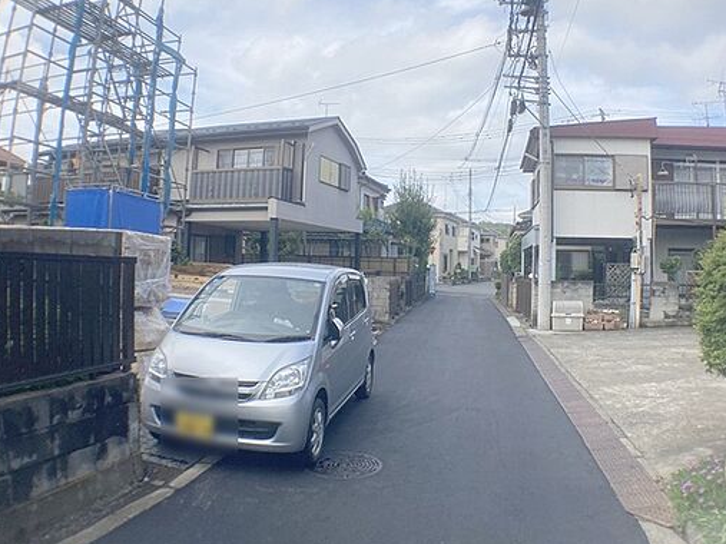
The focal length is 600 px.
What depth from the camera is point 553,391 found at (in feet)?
28.2

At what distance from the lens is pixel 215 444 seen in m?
4.78

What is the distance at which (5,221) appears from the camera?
42.0 ft

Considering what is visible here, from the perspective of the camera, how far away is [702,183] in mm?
17945

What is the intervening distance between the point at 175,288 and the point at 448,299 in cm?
2135

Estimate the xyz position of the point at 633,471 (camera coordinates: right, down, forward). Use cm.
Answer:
(233, 171, 513)

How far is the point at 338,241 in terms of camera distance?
25.5 m

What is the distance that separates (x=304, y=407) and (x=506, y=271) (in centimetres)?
2799

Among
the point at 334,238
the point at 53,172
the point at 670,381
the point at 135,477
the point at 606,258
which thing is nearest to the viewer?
the point at 135,477

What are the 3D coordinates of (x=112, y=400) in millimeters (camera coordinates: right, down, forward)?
(-1738, 888, 4314)

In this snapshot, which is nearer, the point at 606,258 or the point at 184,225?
the point at 184,225

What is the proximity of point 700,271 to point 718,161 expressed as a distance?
1714cm

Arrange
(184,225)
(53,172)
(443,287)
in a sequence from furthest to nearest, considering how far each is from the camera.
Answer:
(443,287), (184,225), (53,172)

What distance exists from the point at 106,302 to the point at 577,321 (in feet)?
45.8

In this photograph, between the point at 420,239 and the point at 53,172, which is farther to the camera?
the point at 420,239

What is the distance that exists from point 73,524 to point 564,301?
14.5 m

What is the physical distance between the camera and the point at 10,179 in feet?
40.1

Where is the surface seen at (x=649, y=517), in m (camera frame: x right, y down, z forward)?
(1.99, 1.71, 4.16)

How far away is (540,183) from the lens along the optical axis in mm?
16610

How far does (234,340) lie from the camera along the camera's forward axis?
520 centimetres

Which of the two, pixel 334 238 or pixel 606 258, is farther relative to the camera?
pixel 334 238

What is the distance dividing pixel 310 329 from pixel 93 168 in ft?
32.8

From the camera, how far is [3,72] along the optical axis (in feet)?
35.2
